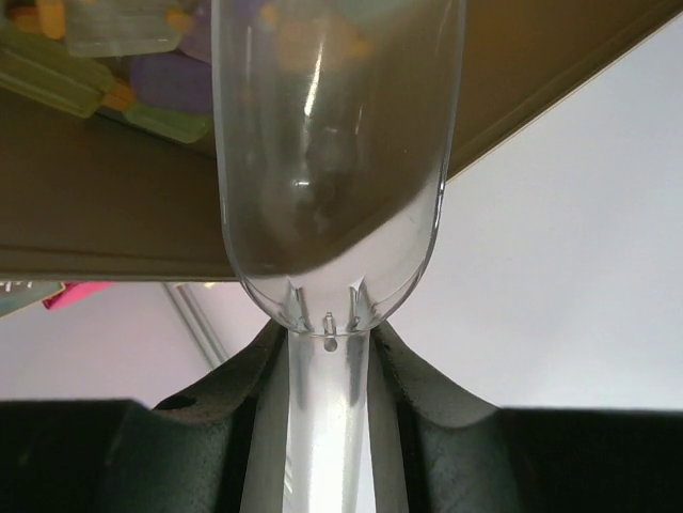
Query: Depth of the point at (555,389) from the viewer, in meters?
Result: 0.465 meters.
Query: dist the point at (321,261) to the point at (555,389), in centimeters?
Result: 44.5 centimeters.
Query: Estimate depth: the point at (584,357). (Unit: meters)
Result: 0.441 meters.
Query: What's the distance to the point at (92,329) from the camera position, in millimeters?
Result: 638 millimeters.
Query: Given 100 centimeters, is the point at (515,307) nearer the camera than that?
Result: Yep.
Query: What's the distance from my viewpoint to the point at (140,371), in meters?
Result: 0.666 meters.
